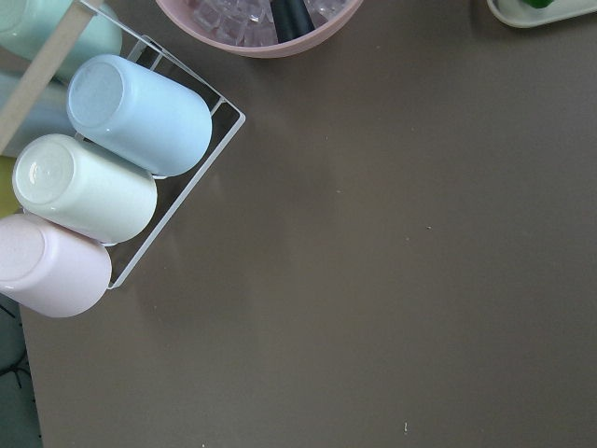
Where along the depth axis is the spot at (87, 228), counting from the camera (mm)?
About 319 mm.
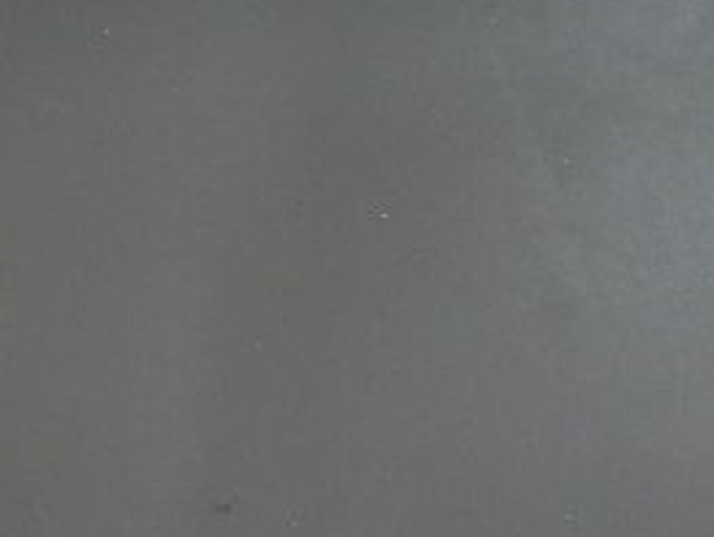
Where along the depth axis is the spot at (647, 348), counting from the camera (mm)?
About 366 mm.
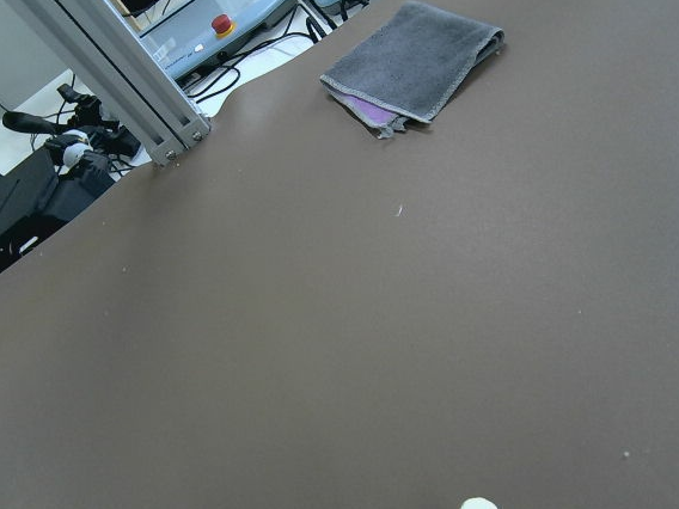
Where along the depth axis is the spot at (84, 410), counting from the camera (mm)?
About 428 mm.
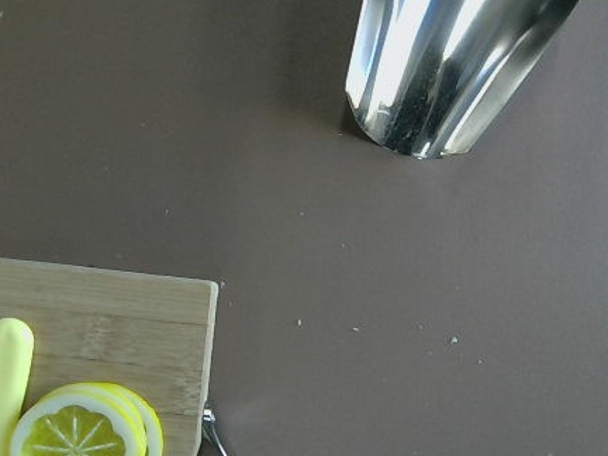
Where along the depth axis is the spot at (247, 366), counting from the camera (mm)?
About 335 mm.
